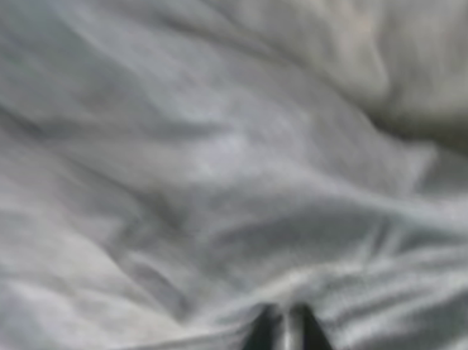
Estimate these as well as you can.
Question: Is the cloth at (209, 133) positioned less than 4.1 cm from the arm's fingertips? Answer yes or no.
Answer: no

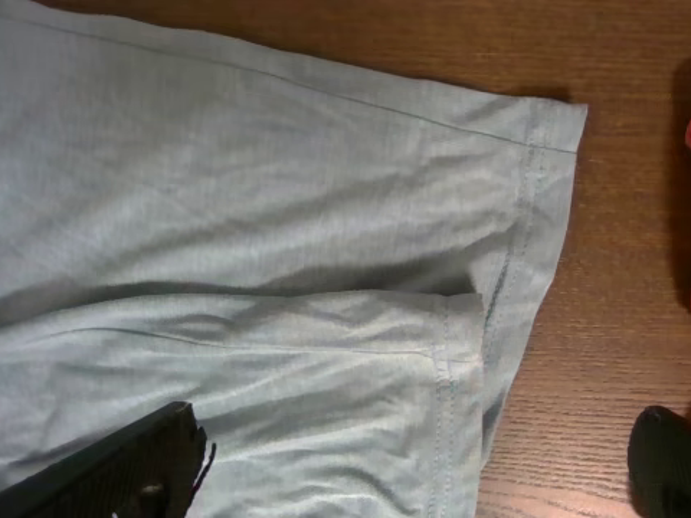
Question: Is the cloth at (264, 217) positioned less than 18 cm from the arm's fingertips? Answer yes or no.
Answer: yes

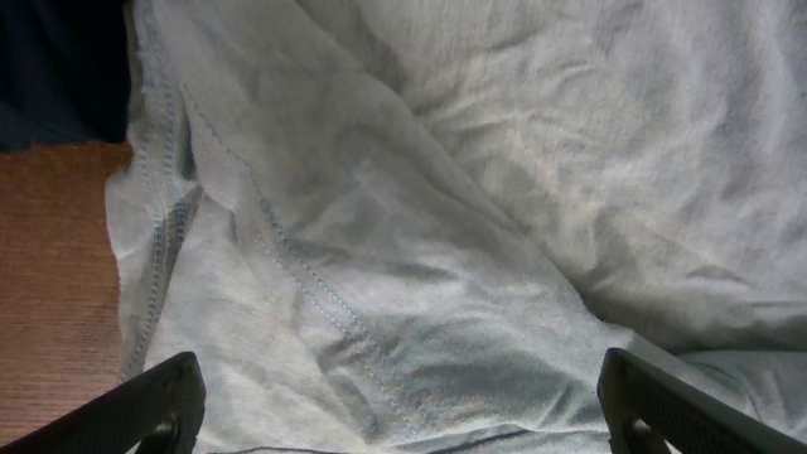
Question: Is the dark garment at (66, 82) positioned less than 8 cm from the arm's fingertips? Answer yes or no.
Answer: no

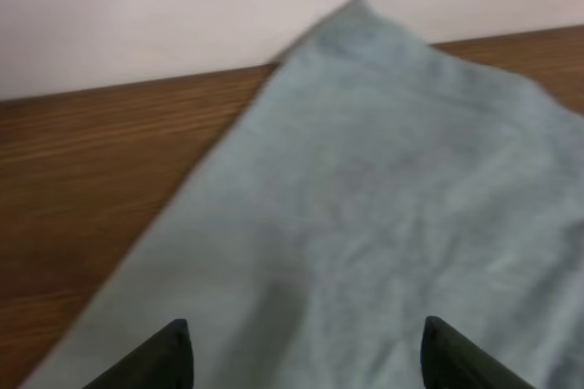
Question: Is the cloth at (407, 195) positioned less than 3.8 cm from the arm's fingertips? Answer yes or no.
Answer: no

